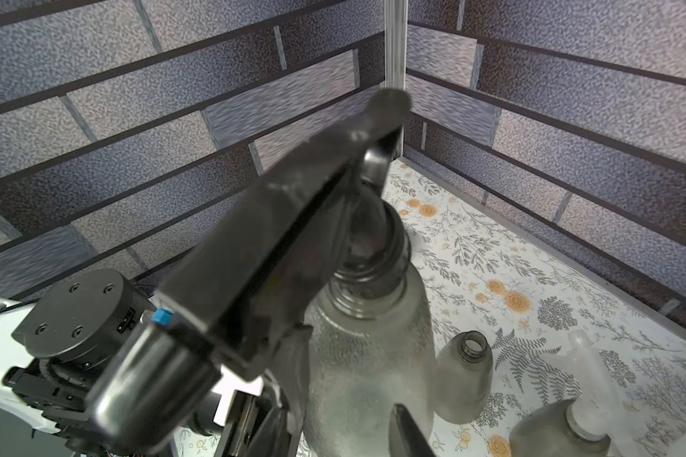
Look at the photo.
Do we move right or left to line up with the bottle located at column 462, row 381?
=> right
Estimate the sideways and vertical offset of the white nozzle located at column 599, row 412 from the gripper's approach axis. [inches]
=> right 9.1, down 6.2
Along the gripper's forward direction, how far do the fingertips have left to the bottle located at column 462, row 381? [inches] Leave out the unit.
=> 8.0
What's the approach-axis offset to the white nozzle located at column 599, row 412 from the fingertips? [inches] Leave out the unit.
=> 4.9
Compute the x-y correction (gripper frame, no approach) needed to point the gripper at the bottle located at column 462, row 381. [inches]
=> right 5.9, down 8.4
